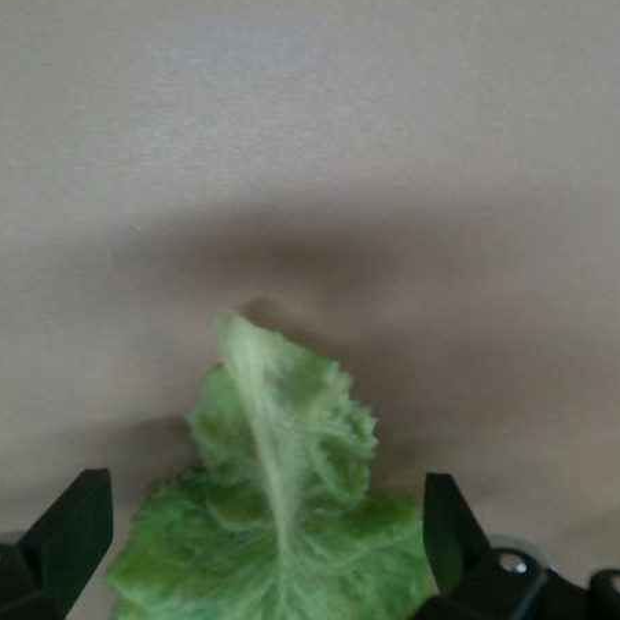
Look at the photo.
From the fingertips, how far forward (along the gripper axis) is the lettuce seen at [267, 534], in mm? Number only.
12
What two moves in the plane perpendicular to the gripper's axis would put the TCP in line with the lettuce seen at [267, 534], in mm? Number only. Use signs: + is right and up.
[-3, -23]
